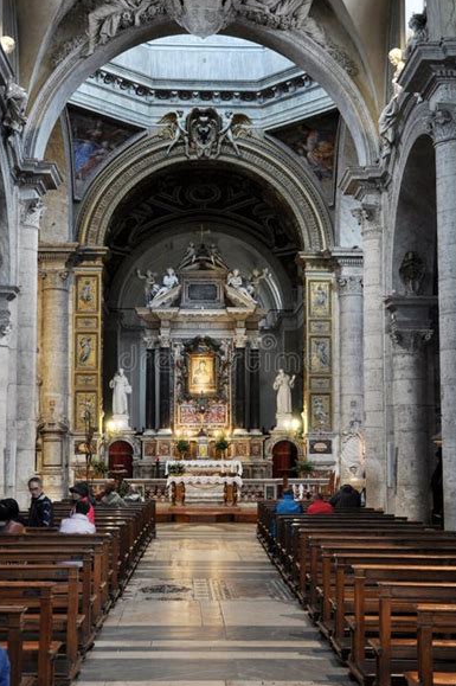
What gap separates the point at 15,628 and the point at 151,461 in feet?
91.4

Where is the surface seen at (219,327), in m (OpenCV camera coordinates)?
(-0.28, -0.52, 35.01)

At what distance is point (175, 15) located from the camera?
1982 cm

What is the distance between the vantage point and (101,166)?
30049mm

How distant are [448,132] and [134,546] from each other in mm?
7167

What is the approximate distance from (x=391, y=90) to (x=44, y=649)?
14834 mm

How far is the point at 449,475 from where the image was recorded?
1306 centimetres

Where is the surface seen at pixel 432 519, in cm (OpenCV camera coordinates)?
(345, 297, 1753)

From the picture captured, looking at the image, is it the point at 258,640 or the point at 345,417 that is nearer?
the point at 258,640

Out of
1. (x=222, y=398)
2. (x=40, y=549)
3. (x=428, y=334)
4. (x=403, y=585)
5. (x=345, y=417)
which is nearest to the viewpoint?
(x=403, y=585)

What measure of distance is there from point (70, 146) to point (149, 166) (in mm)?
2681

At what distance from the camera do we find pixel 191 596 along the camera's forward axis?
37.4ft

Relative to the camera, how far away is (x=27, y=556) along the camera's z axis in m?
7.97

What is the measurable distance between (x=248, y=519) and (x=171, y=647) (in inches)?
649

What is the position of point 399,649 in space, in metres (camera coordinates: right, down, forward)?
(1.03, 1.84, 6.25)

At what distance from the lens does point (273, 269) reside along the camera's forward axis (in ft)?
122

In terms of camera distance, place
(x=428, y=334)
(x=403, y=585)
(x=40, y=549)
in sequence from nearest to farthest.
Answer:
(x=403, y=585) < (x=40, y=549) < (x=428, y=334)

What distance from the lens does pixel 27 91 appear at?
737 inches

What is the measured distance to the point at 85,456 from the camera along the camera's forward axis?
28.8 metres

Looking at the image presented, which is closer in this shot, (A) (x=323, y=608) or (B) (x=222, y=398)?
(A) (x=323, y=608)

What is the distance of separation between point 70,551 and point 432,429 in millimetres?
10298

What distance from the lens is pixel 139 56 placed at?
101 ft

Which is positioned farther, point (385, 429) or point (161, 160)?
point (161, 160)
